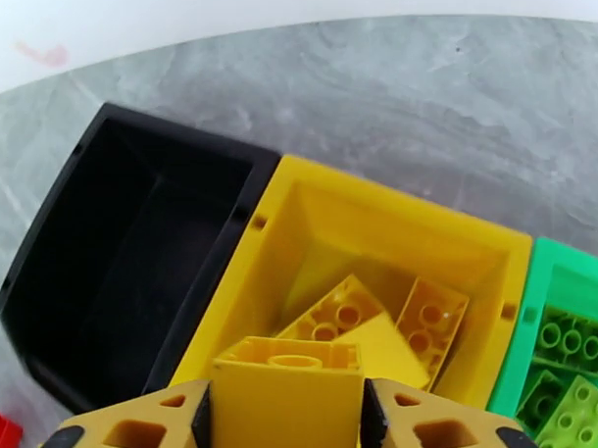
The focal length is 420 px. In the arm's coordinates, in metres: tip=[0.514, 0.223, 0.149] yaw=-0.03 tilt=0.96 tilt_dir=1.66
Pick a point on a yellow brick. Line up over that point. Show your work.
Yellow brick: at (286, 421)
Spot straight below the gripper: (295, 397)
Error right in the picture ≈ 0.000 m
Error up in the picture ≈ -0.005 m
Picture right, in the arm's axes = (cos(yaw), sin(yaw)) = (cos(-0.03), sin(-0.03)) = (1.000, -0.030)
Picture up, in the arm's axes = (-sin(yaw), cos(yaw)) = (0.030, 1.000)
Move = error right × picture right + error up × picture up = 0.000 × (1.000, -0.030) + (-0.005) × (0.030, 1.000) = (0.000, -0.005) m
Goal = tip + move = (0.514, 0.223) + (0.000, -0.005) = (0.514, 0.218) m
Length of the move = √(0.000² + (-0.005)²) = 0.005 m
Lined up before the move (within 0.02 m)? 0.005 < 0.02, so yes
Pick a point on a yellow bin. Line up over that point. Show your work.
Yellow bin: at (393, 215)
Spot straight below the gripper: (295, 397)
Error right in the picture ≈ 0.034 m
Error up in the picture ≈ 0.072 m
Picture right, in the arm's axes = (cos(yaw), sin(yaw)) = (cos(-0.03), sin(-0.03)) = (1.000, -0.030)
Picture up, in the arm's axes = (-sin(yaw), cos(yaw)) = (0.030, 1.000)
Move = error right × picture right + error up × picture up = 0.034 × (1.000, -0.030) + 0.072 × (0.030, 1.000) = (0.036, 0.071) m
Goal = tip + move = (0.514, 0.223) + (0.036, 0.071) = (0.550, 0.294) m
Length of the move = √(0.036² + 0.071²) = 0.080 m
Lined up before the move (within 0.02 m)? 0.080 ≥ 0.02, so no
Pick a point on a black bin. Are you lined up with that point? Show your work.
Black bin: at (127, 234)
Spot straight below the gripper: (295, 397)
Error right in the picture ≈ -0.136 m
Error up in the picture ≈ 0.101 m
Picture right, in the arm's axes = (cos(yaw), sin(yaw)) = (cos(-0.03), sin(-0.03)) = (1.000, -0.030)
Picture up, in the arm's axes = (-sin(yaw), cos(yaw)) = (0.030, 1.000)
Move = error right × picture right + error up × picture up = -0.136 × (1.000, -0.030) + 0.101 × (0.030, 1.000) = (-0.133, 0.105) m
Goal = tip + move = (0.514, 0.223) + (-0.133, 0.105) = (0.381, 0.328) m
Length of the move = √((-0.133)² + 0.105²) = 0.169 m
Lined up (within 0.02 m)? 0.169 ≥ 0.02, so no
